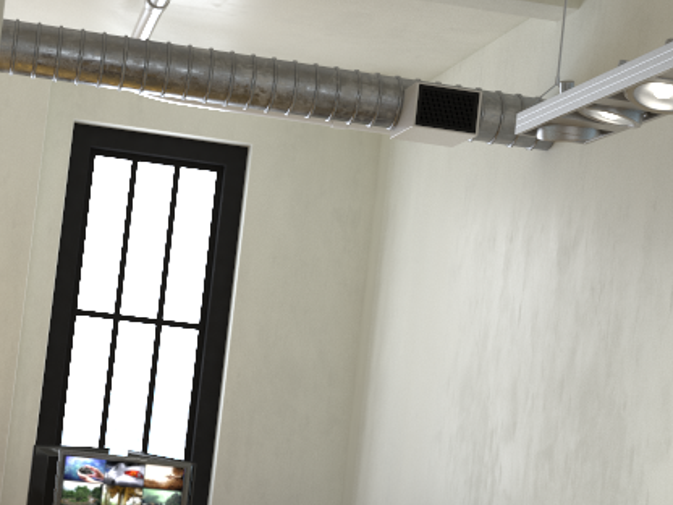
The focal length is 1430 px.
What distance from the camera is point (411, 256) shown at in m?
11.7

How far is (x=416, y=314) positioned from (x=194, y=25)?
9.24 feet

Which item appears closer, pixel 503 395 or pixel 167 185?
pixel 503 395

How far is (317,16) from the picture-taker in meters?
10.3

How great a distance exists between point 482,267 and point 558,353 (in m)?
1.57

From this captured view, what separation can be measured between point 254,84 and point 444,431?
3117 mm

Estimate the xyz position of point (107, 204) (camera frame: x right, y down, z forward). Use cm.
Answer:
(-326, -68, 2018)

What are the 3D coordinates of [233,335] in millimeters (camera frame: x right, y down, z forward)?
(-916, 736, 12609)

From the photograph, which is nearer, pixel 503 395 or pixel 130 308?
pixel 503 395

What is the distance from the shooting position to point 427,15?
32.7ft

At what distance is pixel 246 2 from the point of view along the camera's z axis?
10.0 metres

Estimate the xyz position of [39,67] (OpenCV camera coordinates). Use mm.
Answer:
(-1743, -1086, 8329)

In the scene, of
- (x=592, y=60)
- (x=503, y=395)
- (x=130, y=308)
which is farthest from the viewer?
(x=130, y=308)

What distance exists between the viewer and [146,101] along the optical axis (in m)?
12.6

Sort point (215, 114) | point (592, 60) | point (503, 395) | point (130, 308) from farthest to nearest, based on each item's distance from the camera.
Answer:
point (130, 308) → point (215, 114) → point (503, 395) → point (592, 60)

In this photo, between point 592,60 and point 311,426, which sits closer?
point 592,60

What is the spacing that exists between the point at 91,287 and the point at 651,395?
13.6m

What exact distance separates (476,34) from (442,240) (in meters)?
1.57

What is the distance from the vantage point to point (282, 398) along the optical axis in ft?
41.6

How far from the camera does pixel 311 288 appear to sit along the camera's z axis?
12.8 meters

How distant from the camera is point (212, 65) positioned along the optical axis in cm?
853

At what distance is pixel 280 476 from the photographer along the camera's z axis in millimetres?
12617

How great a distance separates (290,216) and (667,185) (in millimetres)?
5685
